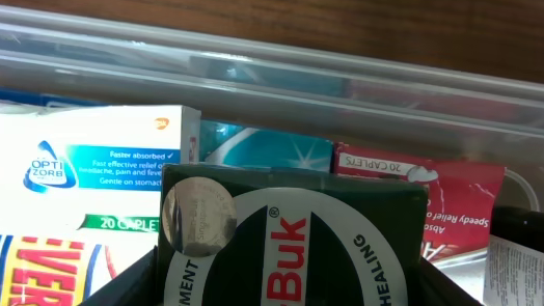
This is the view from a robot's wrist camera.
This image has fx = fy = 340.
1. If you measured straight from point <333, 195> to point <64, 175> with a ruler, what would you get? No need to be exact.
4 inches
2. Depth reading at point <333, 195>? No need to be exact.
3 inches
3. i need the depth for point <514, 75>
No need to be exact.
7 inches
